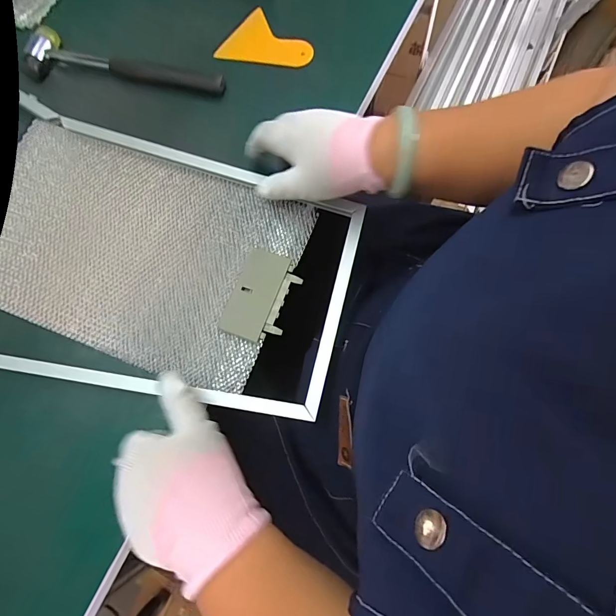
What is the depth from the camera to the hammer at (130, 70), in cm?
44.8
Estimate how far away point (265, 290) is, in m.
0.36
